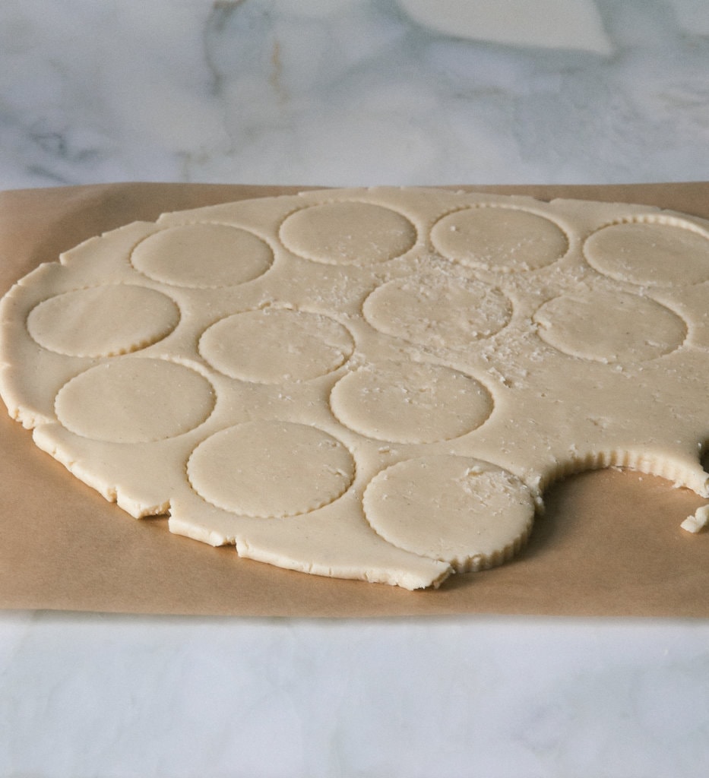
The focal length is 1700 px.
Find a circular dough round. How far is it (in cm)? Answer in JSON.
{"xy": [451, 510], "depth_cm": 64.4}
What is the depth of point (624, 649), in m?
0.597
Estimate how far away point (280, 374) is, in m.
0.725
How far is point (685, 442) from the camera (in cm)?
67.7
